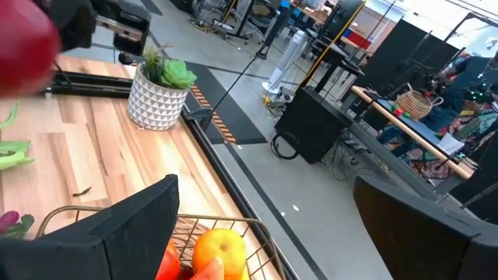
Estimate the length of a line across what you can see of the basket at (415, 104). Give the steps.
Physical size ≈ 27.2 cm
Edge pixels: (407, 91), (429, 110)
Size in the image = √((429 - 407)² + (110 - 91)²) = 29 px
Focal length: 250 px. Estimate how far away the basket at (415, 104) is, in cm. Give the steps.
Depth = focal length · physical size / size in the image = 250 · 27.2 / 29 = 234.5 cm
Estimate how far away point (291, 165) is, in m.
2.442
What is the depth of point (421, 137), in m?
2.125
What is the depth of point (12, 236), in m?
0.317
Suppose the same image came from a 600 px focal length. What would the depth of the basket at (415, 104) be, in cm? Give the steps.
Depth = focal length · physical size / size in the image = 600 · 27.2 / 29 = 562.8 cm
